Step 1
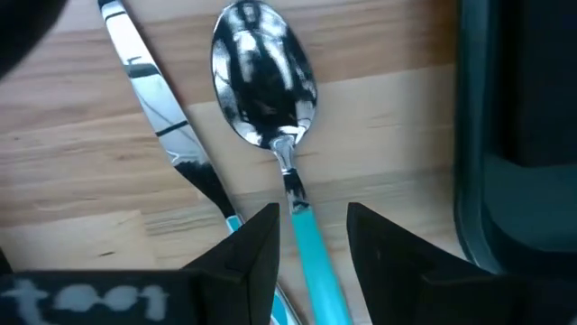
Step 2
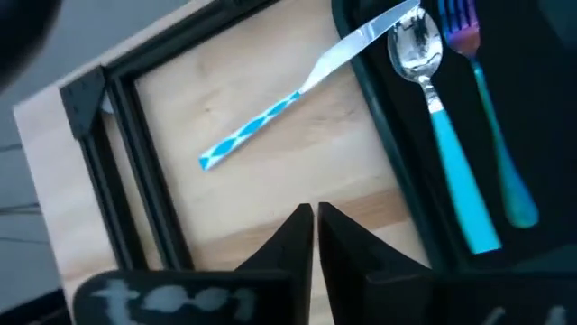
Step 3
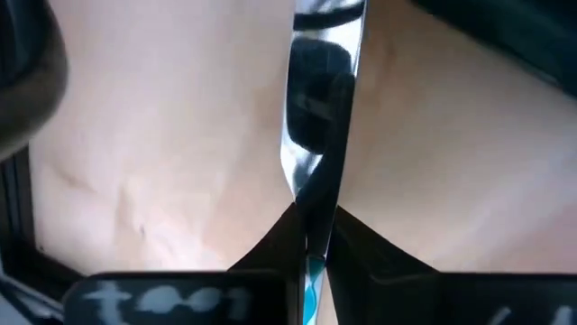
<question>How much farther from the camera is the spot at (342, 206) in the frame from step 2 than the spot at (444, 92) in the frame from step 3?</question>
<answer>7.1 inches.</answer>
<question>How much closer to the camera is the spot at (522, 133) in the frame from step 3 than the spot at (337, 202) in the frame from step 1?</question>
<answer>2.1 inches.</answer>
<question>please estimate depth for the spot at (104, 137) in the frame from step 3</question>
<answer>Roughly 5.2 inches.</answer>
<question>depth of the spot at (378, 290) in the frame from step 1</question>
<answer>Roughly 3.1 inches.</answer>
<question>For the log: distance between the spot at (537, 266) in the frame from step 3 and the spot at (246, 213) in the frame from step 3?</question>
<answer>Roughly 4.5 inches.</answer>
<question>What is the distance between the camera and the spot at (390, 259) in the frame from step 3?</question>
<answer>Roughly 2.5 inches.</answer>
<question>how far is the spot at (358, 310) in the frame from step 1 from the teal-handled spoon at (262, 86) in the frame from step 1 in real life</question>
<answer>Roughly 5.1 inches.</answer>
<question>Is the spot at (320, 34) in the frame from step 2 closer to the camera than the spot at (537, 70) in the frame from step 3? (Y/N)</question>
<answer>N.</answer>
